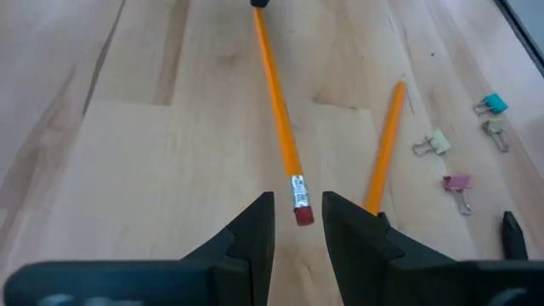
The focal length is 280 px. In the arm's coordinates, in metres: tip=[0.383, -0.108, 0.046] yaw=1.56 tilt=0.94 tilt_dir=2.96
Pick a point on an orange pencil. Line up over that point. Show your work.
Orange pencil: pixel (375, 192)
Spot straight below the gripper: (278, 231)
Error right in the picture ~ 0.057 m
Error up in the picture ~ 0.025 m
Picture right, in the arm's axes = (cos(yaw), sin(yaw)) = (cos(1.56), sin(1.56)) = (0.011, 1.000)
Picture up, in the arm's axes = (-sin(yaw), cos(yaw)) = (-1.000, 0.011)
Move = error right * picture right + error up * picture up = 0.057 * (0.011, 1.000) + 0.025 * (-1.000, 0.011) = (-0.024, 0.057) m
Target = tip + move = (0.383, -0.108) + (-0.024, 0.057) = (0.359, -0.051) m
Distance to move = sqrt((-0.024)**2 + 0.057**2) = 0.062 m
Lined up already (within 0.02 m)? 0.062 >= 0.02, so no
